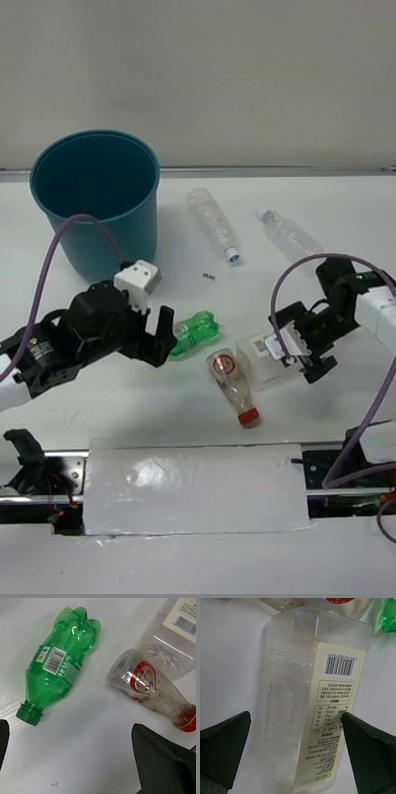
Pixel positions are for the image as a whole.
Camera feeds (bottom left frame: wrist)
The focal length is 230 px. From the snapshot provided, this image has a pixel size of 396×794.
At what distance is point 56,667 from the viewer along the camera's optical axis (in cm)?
26.5

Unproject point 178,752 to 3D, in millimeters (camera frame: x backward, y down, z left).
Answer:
(-96, 23, -33)

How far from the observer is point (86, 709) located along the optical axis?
33.2cm

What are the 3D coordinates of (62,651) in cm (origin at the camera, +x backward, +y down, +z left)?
(-27.0, -5.3, 4.3)

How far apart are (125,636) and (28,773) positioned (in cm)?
24.9

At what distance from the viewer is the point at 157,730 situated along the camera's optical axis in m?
0.36

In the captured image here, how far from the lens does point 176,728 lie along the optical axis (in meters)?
0.37

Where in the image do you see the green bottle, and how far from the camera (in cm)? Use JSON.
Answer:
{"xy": [61, 665], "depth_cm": 26.7}

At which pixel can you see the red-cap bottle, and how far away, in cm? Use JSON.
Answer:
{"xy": [154, 688], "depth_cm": 29.7}

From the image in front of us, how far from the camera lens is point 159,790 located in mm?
101

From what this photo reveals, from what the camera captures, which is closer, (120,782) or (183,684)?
(120,782)

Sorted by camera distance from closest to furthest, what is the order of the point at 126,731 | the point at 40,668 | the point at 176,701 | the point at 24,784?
the point at 40,668 → the point at 24,784 → the point at 176,701 → the point at 126,731

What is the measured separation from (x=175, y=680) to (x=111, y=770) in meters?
0.17

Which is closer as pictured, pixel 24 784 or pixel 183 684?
pixel 24 784

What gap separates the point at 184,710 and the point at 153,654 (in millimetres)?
94

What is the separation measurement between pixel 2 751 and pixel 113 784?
0.764ft

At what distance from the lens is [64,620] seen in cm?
28.7

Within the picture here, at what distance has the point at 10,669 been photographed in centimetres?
30.9

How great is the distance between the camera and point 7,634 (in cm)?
31.3
